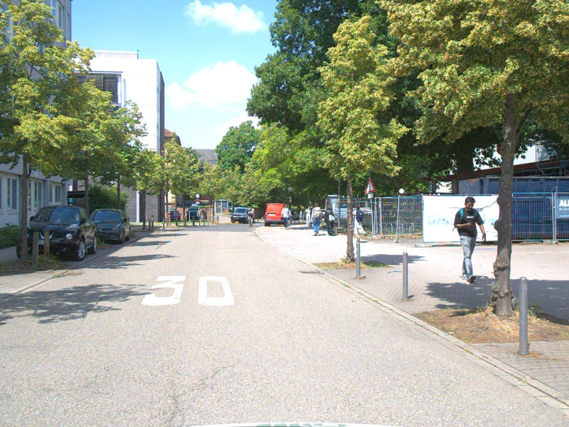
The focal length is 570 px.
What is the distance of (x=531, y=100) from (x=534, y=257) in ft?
38.4

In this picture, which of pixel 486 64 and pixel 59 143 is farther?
pixel 59 143

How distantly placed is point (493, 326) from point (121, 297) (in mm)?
5989

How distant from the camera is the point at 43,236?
1606 cm

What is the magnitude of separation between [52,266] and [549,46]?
42.3 ft

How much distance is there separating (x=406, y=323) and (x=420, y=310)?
1082 millimetres

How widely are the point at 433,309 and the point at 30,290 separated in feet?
25.1

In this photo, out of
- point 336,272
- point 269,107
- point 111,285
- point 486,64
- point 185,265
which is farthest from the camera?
point 269,107

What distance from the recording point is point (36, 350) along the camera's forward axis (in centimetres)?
616

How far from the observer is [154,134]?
63.7m

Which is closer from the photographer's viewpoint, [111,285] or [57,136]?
[111,285]

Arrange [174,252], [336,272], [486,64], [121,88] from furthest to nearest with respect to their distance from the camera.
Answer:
1. [121,88]
2. [174,252]
3. [336,272]
4. [486,64]

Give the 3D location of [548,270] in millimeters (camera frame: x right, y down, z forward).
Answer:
(6348, 1299, 13993)

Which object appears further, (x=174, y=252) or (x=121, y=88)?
(x=121, y=88)

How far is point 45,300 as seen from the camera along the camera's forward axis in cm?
965

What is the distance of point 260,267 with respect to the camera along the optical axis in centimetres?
1535

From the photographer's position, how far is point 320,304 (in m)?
9.43

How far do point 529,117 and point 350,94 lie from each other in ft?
25.3

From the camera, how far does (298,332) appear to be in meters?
7.35

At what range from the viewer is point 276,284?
11.9m

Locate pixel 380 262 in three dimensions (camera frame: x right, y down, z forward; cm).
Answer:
(274, 133, 1651)

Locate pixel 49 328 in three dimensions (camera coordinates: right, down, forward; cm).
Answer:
(-304, 142, 737)

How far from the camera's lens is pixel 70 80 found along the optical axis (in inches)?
589
